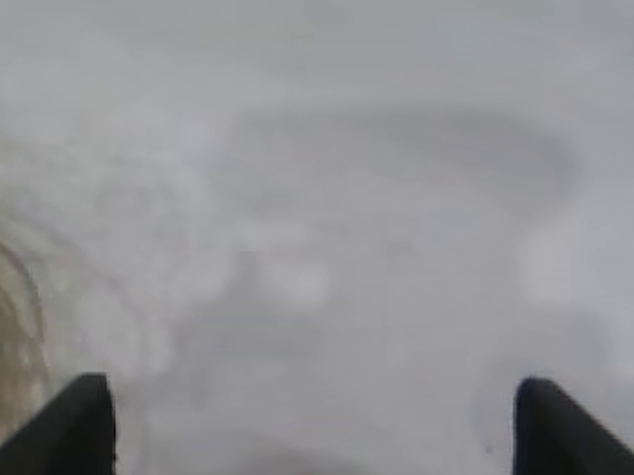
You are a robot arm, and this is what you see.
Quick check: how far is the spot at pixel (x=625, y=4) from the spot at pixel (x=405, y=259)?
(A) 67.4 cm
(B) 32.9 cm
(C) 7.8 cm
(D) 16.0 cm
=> C
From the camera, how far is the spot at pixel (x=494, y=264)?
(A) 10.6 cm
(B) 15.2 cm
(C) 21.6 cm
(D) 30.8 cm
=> C
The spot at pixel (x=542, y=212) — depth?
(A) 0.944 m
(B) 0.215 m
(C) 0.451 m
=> B
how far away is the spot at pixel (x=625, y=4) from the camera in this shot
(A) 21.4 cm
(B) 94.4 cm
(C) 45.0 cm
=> A
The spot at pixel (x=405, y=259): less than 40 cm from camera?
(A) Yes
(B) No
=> A
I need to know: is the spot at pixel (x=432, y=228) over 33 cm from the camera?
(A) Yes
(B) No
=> B
